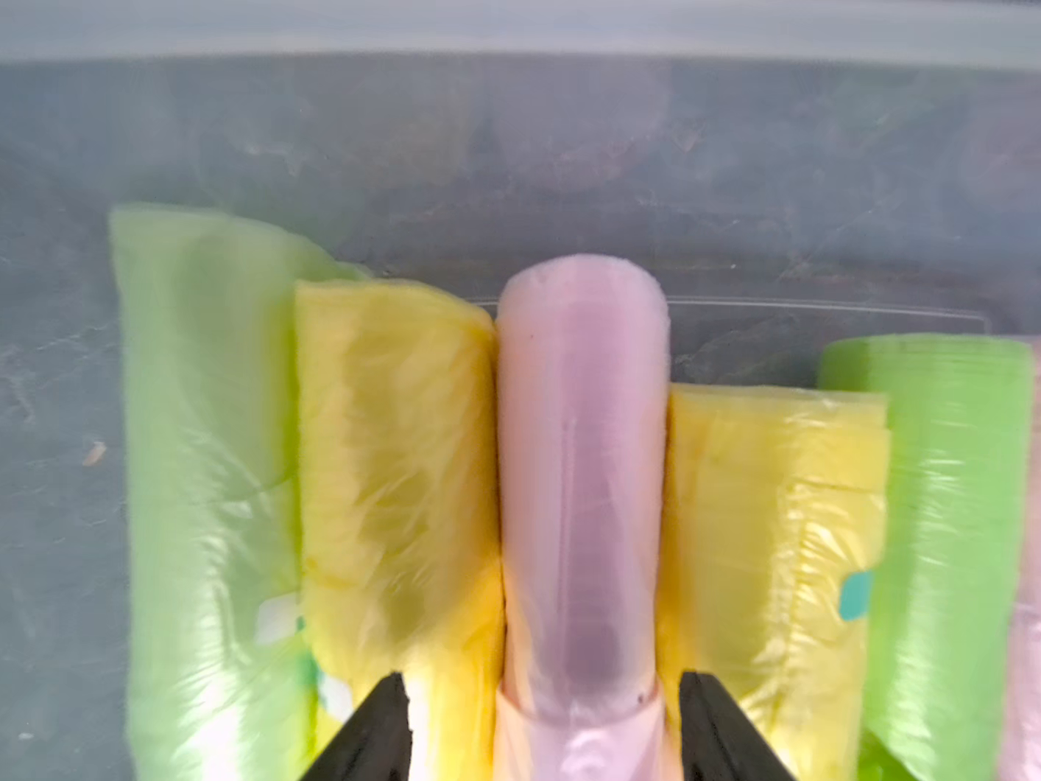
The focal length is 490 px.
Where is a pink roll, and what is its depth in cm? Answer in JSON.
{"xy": [581, 757], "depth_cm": 10.9}
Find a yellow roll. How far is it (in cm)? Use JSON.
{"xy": [405, 603], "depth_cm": 10.9}
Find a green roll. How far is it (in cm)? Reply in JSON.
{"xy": [959, 382], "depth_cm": 11.6}
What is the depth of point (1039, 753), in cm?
13.4
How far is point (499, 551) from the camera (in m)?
0.123
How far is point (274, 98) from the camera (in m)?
0.149
